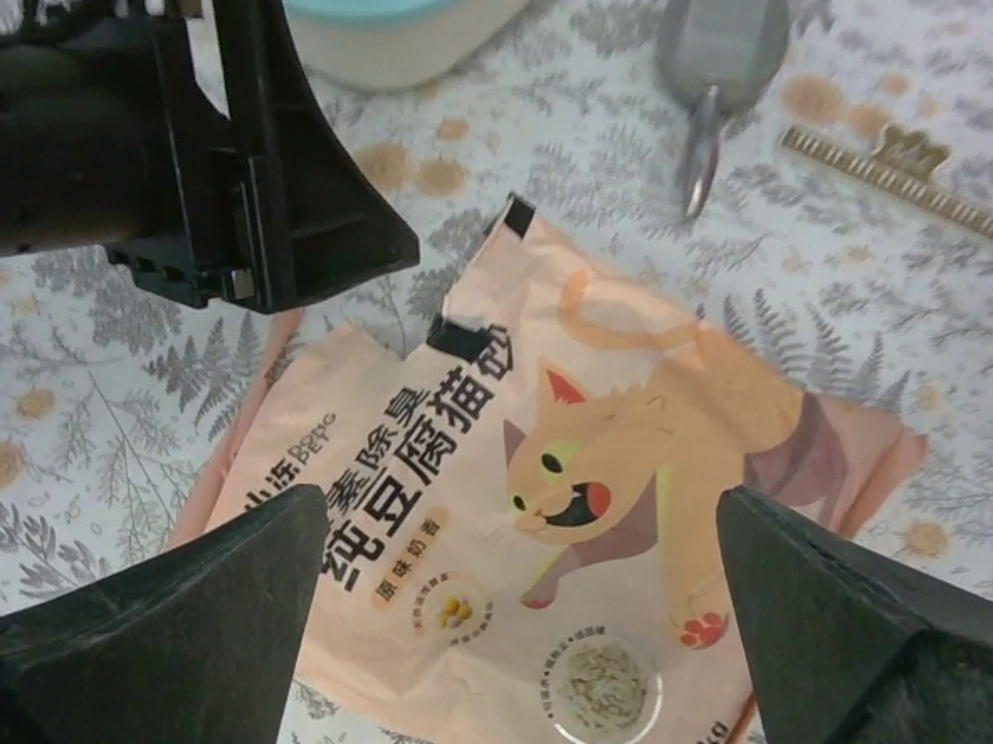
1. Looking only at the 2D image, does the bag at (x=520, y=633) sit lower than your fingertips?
Yes.
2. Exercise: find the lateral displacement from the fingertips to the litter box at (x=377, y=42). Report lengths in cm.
Estimate: 9.3 cm left.
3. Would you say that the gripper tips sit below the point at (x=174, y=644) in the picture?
No.
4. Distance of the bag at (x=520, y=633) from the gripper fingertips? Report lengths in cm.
approx 19.3 cm
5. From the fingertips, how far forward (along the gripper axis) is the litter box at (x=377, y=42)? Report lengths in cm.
I'd say 38.8 cm.
